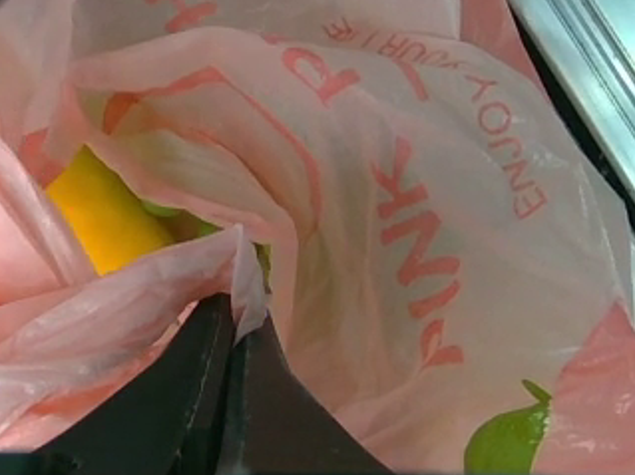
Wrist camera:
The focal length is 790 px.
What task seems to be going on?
The gripper seems to be reaching into a plastic bag, perhaps to take something out or put something in.
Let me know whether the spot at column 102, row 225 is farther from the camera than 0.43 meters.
Nope.
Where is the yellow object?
It is inside the pink and white plastic bag.
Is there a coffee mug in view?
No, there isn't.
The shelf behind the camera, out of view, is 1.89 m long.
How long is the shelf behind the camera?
1.89 m
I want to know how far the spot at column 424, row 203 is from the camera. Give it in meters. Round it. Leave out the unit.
0.20
